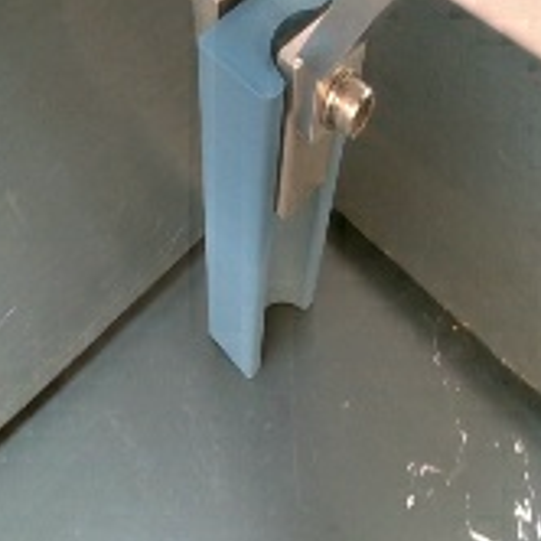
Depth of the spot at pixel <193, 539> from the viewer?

6 in

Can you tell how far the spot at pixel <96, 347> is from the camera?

8 in

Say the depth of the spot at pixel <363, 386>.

7 in

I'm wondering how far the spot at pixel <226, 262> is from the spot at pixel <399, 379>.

3 in

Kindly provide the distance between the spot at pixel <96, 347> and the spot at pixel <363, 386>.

4 in

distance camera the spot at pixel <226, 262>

7 in

